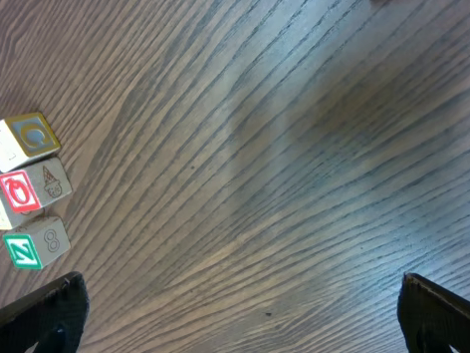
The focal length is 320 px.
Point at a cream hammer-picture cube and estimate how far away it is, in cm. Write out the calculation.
Pixel: (19, 140)
Opposite edges: (8, 117), (29, 161)
Size in the image = √((29 − 8)² + (161 − 117)²) = 49 px
Real size ≈ 3.2 cm
Distance = focal length × real size / size in the image = 320 × 3.2 / 49 = 20.9 cm
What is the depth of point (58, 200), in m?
0.260
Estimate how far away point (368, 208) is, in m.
0.189
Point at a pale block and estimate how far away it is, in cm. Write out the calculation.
Pixel: (37, 241)
Opposite edges: (28, 222), (47, 264)
Size in the image = √((47 − 28)² + (264 − 222)²) = 46 px
Real size ≈ 3.8 cm
Distance = focal length × real size / size in the image = 320 × 3.8 / 46 = 26.4 cm
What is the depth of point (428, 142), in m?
0.167
